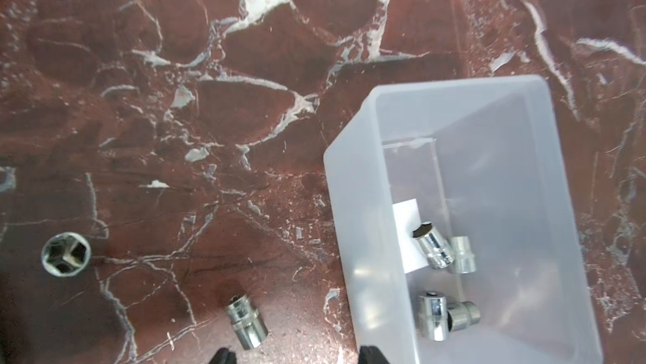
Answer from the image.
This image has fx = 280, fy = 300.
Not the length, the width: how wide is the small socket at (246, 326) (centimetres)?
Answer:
roughly 1.7 cm
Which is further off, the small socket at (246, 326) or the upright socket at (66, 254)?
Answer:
It would be the small socket.
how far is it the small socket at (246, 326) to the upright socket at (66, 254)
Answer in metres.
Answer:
I get 0.094 m.
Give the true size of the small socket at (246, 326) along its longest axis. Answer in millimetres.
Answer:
close to 30 mm
